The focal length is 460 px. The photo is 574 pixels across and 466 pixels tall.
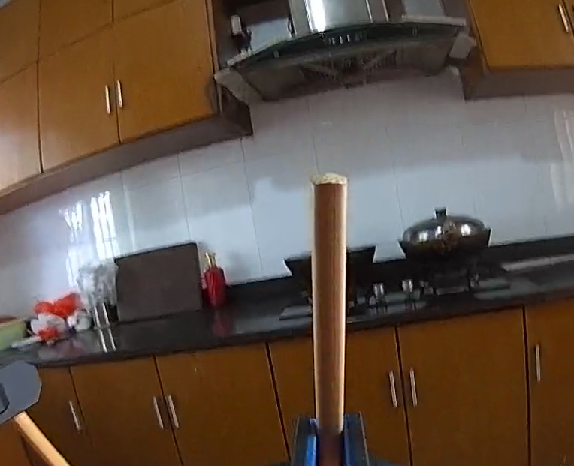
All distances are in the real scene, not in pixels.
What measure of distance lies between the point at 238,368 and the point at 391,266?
704mm

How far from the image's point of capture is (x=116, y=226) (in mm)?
2098

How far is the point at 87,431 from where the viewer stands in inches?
58.59

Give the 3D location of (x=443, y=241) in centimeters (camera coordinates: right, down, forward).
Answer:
(49.5, 1.8, 141.9)

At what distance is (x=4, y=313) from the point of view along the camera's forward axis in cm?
227.1

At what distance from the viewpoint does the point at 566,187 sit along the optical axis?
5.500 feet

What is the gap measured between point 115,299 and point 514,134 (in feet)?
6.13

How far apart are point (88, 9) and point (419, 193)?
1.62 metres

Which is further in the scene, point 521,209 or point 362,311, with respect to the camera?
point 521,209

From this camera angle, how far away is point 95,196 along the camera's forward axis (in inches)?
83.83

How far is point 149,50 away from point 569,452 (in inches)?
80.79

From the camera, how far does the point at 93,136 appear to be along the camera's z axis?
5.563ft

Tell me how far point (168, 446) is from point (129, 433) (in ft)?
0.51

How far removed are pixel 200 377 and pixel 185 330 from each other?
0.23 m

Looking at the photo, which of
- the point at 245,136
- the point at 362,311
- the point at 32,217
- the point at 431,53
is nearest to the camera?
the point at 362,311

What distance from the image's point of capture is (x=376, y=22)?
1366 millimetres

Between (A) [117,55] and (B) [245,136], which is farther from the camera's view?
(B) [245,136]

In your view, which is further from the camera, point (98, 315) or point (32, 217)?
point (32, 217)

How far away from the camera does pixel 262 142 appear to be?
76.60 inches

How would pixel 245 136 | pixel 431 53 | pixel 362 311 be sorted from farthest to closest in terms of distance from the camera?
pixel 245 136, pixel 431 53, pixel 362 311

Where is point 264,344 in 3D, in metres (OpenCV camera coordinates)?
(-0.070, 0.328, 1.344)

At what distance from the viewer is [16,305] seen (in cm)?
225.2

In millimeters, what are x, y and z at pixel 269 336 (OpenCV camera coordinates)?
(-53, 302, 1341)
